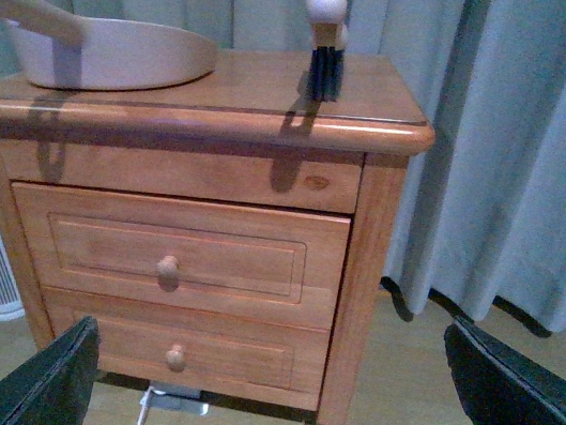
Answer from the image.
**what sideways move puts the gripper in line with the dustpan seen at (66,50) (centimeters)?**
About 17.2 cm to the left.

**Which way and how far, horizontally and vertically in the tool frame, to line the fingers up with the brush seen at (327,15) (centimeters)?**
It's 6.4 cm to the right and 5.4 cm up.

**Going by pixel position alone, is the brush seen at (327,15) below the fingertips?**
No.

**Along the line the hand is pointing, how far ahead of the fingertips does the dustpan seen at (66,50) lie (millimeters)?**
368 mm or so.

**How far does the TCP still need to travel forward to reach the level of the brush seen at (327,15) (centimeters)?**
Around 30.1 cm forward.

